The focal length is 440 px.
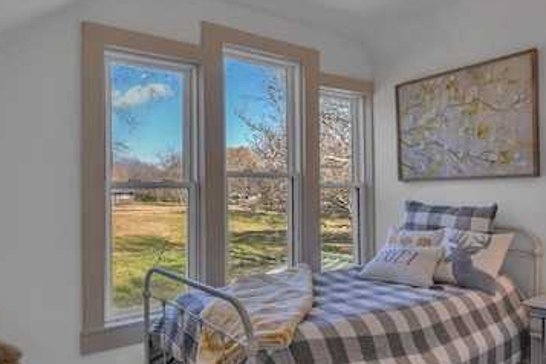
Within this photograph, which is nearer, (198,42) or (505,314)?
(505,314)

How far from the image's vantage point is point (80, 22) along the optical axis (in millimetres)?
2519

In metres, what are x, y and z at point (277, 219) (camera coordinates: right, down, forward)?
(0.04, 0.30, 3.42)

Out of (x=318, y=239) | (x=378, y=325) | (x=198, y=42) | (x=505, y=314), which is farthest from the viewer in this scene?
(x=318, y=239)

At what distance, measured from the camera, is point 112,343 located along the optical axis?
2.52 meters

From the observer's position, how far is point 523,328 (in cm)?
250

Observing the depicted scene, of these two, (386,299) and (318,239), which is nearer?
(386,299)

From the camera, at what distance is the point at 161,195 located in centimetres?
285

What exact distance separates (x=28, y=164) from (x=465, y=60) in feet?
9.63

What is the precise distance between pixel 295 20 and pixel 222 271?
197cm

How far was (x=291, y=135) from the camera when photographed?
3.48 m

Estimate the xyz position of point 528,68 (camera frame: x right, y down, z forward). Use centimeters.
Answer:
(164, -73, 282)

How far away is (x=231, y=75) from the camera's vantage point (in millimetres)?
3200

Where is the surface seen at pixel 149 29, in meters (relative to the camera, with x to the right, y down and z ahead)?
(-0.77, -0.94, 2.76)

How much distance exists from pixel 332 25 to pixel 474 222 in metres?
1.87

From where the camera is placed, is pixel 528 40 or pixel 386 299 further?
pixel 528 40

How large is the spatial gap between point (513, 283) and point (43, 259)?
2799mm

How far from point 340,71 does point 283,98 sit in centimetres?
61

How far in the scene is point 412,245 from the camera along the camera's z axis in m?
2.91

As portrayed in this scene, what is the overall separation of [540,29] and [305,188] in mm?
1884

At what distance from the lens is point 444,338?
207cm

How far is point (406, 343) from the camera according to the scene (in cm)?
195

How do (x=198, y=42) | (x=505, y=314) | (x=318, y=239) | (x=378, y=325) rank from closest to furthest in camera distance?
1. (x=378, y=325)
2. (x=505, y=314)
3. (x=198, y=42)
4. (x=318, y=239)
